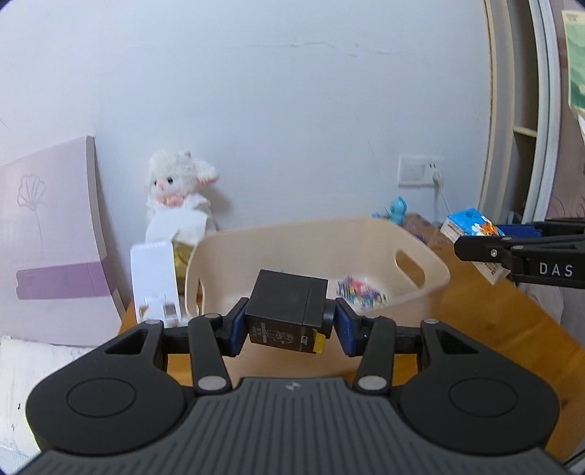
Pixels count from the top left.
> Tell me whether the tissue pack at pixel (470,228) is closer to the camera than the colourful packet at pixel (360,292).
yes
> how far is it the white plush lamb at pixel (176,190) to the tissue pack at pixel (470,228)
(Unit: centimetres)
49.4cm
> Please tell me the depth of the beige plastic basket at pixel (369,238) as seen from the camera. (Unit: centimetres)
43.9cm
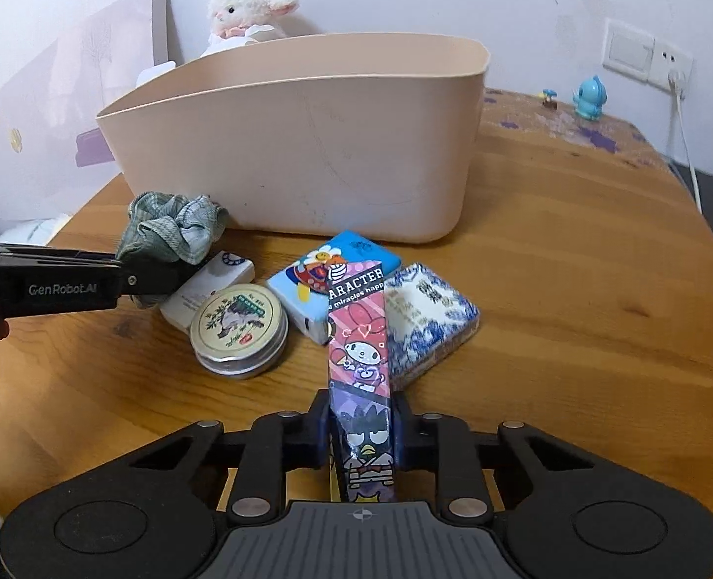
> Tell me whether the wooden table at pixel (585,290) is closer to the camera than the cartoon-printed box at pixel (361,343).
no
> how far is it the cartoon-printed box at pixel (361,343) to the wooden table at pixel (585,290)
(Unit: centimetres)
17.2cm
> Please tell me the depth of the point at (55,354) as seen from the camera. (Unit: centimetres)
20.8cm
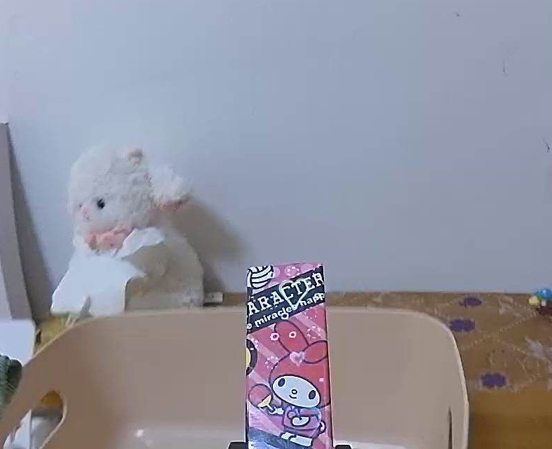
> Tell me whether the tall cartoon-printed box at pixel (292,400) is closer to the camera than the point at (345,332).
yes
> how far is it the point at (132,59) to the point at (298,308)
(Unit: centimetres)
56.6cm
> Please tell me the depth of the point at (88,168) as seen from the camera. (Unit: centimetres)
56.9cm
